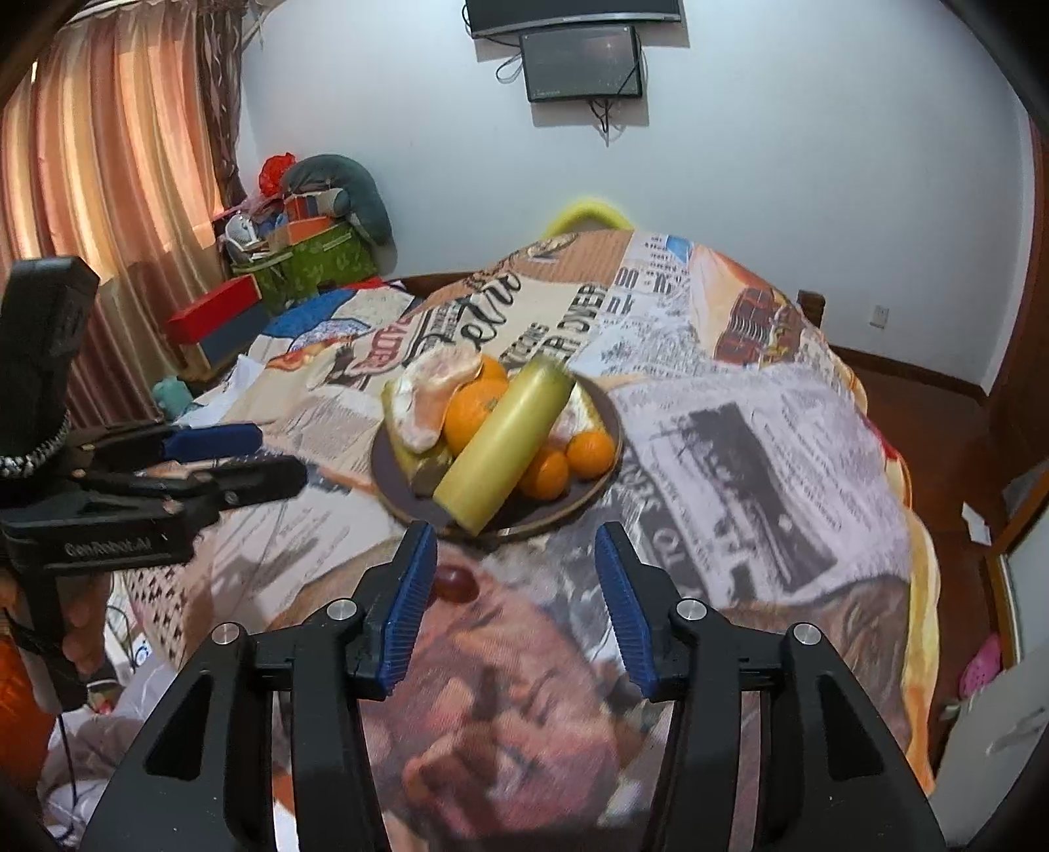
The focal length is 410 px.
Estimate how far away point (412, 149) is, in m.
1.328
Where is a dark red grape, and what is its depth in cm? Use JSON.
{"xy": [455, 582], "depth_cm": 20.9}
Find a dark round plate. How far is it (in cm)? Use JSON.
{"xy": [577, 497], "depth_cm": 25.2}
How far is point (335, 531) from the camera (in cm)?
25.8
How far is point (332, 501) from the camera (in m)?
0.282
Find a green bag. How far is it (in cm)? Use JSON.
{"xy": [315, 261], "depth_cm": 138.4}
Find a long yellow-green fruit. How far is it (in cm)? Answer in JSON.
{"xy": [505, 442], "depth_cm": 22.7}
